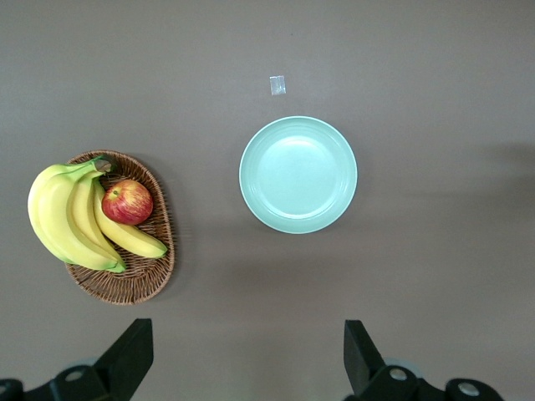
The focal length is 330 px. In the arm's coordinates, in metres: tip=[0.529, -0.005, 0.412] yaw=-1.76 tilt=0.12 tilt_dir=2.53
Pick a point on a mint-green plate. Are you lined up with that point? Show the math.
Mint-green plate: at (298, 166)
Where the gripper would land: (275, 194)
Gap right in the picture ≈ 0.039 m
Gap up in the picture ≈ 0.046 m
Picture right, in the arm's axes = (cos(yaw), sin(yaw)) = (cos(-1.76), sin(-1.76)) = (-0.188, -0.982)
Picture up, in the arm's axes = (-sin(yaw), cos(yaw)) = (0.982, -0.188)
Move = gap right × picture right + gap up × picture up = 0.039 × (-0.188, -0.982) + 0.046 × (0.982, -0.188) = (0.038, -0.047) m
Target = tip + move = (0.529, -0.005) + (0.038, -0.047) = (0.567, -0.052) m
Distance to move = √(0.038² + (-0.047)²) = 0.060 m
Lined up (within 0.02 m)? 0.060 ≥ 0.02, so no
